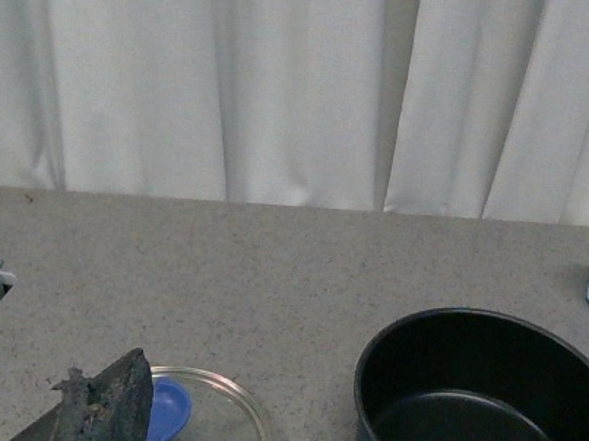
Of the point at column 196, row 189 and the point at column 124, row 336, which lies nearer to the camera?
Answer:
The point at column 124, row 336.
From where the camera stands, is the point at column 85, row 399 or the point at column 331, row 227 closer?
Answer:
The point at column 85, row 399.
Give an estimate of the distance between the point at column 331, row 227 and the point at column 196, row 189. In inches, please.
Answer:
7.0 inches.
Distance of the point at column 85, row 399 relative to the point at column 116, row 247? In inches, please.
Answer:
23.1 inches.
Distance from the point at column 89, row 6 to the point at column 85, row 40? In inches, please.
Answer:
1.4 inches.
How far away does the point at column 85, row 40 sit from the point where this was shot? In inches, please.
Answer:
26.1 inches.
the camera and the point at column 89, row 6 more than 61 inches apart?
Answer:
Nope.
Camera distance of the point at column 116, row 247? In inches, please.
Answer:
25.4 inches.
